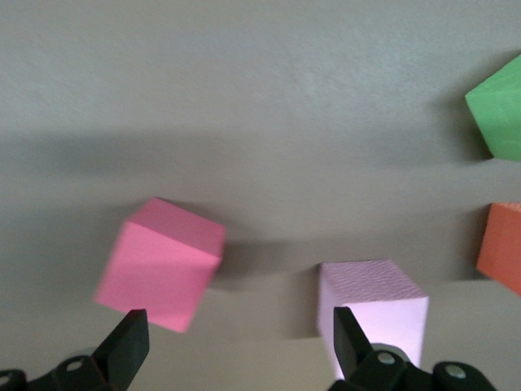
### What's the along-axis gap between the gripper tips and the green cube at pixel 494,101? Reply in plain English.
About 2.5 inches, forward only.

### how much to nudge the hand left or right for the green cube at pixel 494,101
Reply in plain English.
6.7 inches right, more or less.

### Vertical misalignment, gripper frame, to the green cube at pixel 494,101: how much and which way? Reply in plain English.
4.7 inches up.

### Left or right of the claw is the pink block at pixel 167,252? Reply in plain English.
Should be left.

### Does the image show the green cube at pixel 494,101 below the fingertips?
No.

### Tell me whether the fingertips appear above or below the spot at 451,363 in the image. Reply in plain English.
The fingertips appear above the spot at 451,363 in the image.

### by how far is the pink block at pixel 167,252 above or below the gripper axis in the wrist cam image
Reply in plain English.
That's 0.9 inches up, gripper frame.

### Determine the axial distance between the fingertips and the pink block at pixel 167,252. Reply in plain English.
1.2 inches or so.

